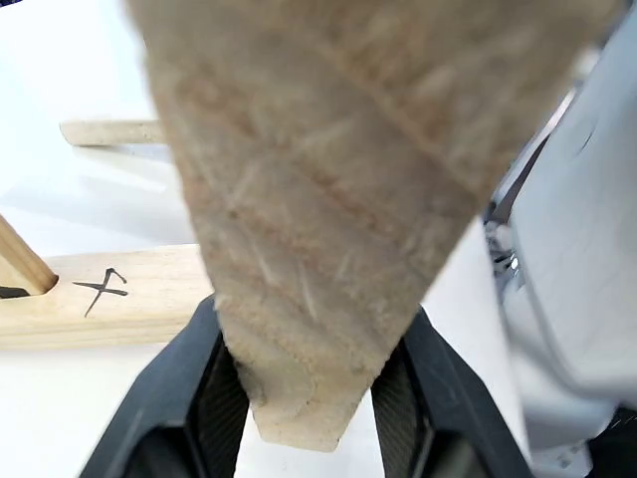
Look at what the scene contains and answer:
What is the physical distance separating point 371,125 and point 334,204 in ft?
0.05

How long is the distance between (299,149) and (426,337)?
46 millimetres

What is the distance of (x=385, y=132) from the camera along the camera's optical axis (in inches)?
2.06

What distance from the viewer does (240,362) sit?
2.54 inches

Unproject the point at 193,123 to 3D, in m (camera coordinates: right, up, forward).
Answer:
(-0.023, 0.025, 0.056)

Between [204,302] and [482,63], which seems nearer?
[482,63]

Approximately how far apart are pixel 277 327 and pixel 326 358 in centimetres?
1.4

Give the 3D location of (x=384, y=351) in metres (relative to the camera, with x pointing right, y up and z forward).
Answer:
(0.014, -0.019, 0.062)

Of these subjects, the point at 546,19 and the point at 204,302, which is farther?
the point at 204,302

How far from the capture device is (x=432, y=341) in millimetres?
65

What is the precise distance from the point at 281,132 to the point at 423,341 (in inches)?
1.97

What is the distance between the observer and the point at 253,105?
2.05 inches

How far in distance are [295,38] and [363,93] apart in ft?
0.04

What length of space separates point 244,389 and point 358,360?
26mm

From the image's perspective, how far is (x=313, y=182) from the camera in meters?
0.06

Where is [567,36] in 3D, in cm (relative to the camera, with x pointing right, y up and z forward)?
(4.0, 3.6, 4.8)

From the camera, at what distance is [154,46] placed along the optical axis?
5.0cm

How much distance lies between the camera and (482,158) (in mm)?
55

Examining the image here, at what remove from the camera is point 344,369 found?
6.6cm

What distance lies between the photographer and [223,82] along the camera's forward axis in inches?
1.99
